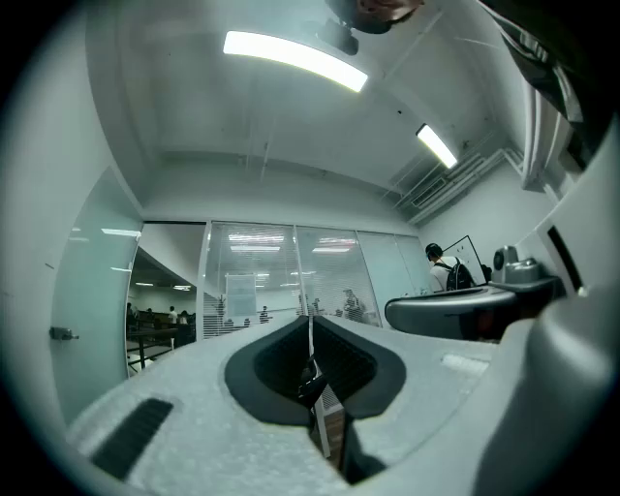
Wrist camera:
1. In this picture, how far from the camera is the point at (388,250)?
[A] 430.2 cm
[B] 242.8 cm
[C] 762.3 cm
B
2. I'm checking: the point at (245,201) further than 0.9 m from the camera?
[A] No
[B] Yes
B
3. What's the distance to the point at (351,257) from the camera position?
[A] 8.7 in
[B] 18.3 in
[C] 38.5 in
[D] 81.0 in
D
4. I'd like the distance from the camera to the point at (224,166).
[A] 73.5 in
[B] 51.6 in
A
